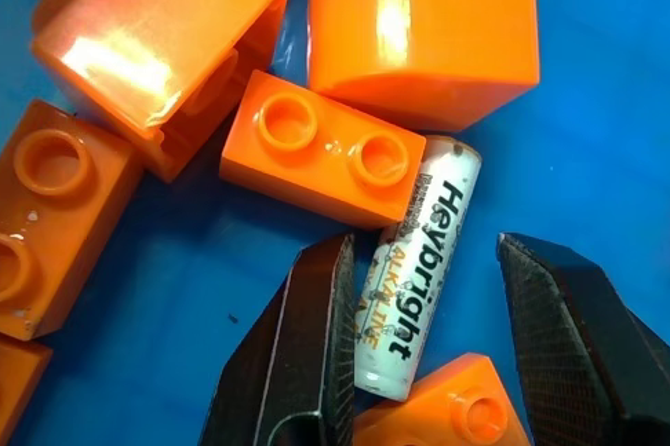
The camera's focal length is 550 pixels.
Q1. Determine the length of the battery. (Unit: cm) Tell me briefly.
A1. About 5.0 cm.

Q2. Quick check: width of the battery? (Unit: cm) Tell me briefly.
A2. 1.4 cm wide.

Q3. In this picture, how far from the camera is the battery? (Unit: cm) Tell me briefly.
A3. 10.1 cm, roughly.

